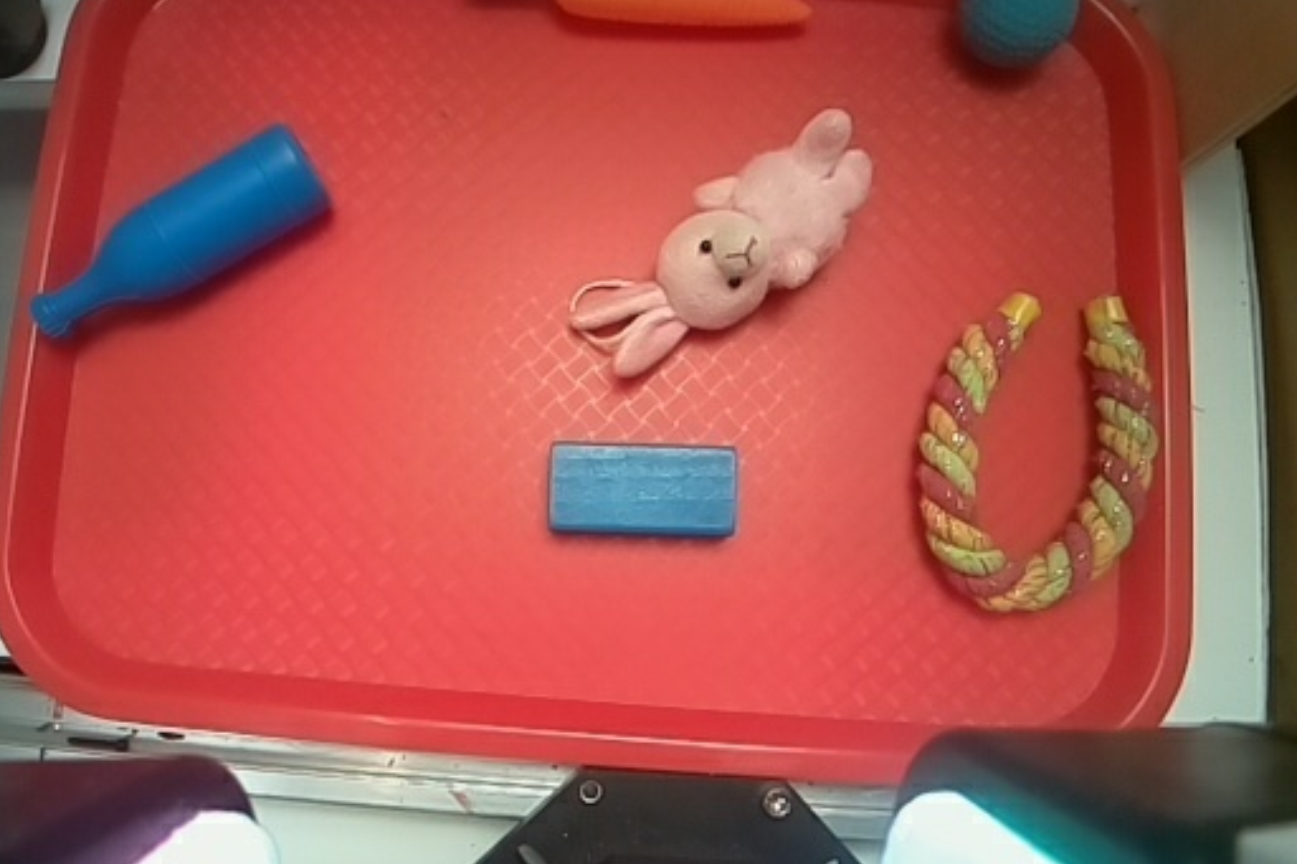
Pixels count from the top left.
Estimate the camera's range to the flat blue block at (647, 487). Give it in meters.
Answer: 0.284
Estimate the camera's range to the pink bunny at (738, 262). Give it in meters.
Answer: 0.263
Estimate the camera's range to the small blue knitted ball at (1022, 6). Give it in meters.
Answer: 0.277
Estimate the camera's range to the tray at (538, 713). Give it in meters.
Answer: 0.286
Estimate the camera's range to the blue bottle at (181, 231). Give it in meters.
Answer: 0.278
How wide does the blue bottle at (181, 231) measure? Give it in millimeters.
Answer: 31
